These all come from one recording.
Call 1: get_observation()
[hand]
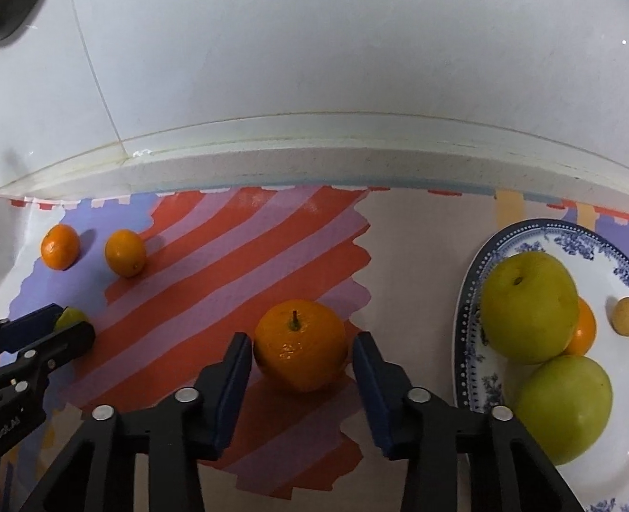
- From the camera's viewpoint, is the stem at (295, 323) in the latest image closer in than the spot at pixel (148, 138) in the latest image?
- yep
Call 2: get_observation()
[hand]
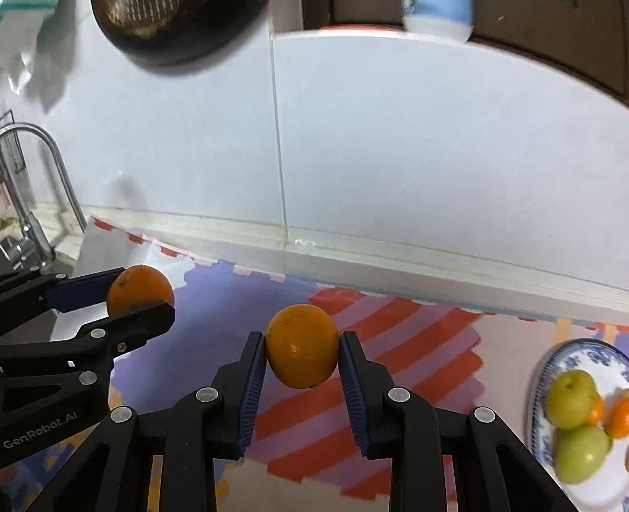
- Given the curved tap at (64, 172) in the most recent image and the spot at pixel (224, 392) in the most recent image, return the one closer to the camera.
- the spot at pixel (224, 392) in the most recent image
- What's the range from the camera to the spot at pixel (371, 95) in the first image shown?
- approx. 168 mm
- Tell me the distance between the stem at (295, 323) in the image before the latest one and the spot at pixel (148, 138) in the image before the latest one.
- approx. 206 mm
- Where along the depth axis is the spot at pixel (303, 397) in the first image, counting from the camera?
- approx. 122 mm
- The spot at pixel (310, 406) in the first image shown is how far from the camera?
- approx. 119 mm
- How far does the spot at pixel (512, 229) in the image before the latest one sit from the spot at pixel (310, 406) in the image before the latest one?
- approx. 163 mm
